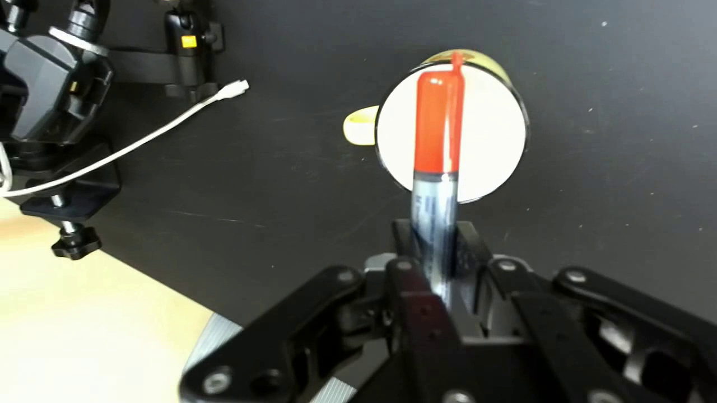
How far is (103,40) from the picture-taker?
401mm

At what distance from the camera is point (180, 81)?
0.361 m

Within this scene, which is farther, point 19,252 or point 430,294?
point 19,252

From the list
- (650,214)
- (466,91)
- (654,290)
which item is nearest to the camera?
(466,91)

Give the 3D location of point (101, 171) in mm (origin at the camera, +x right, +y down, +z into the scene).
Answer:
(-306, -38, 486)

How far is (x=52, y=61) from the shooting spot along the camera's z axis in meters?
0.281

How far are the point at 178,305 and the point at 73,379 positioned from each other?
7.00 inches

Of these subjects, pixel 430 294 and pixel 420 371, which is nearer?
pixel 420 371

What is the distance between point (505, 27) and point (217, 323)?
0.524m

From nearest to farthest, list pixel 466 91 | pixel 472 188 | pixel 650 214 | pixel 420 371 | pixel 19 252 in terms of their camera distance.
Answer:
pixel 420 371 → pixel 466 91 → pixel 472 188 → pixel 650 214 → pixel 19 252

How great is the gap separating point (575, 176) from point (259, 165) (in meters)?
0.295

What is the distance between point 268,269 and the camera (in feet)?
1.640

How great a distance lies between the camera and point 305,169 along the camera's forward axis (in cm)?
41.2

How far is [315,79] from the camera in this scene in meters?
0.359

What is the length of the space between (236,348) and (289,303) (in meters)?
0.020

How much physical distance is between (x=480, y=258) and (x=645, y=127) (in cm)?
25.2

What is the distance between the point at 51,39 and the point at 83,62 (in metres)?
0.021

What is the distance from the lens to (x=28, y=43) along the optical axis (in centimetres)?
28.0

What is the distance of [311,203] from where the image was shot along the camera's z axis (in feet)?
1.414

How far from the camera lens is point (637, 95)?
0.297 meters

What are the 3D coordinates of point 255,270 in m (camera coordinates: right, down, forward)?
(-0.129, 0.082, 0.506)

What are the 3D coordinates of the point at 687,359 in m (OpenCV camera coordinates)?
(0.075, 0.036, 0.094)

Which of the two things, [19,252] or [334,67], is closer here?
[334,67]
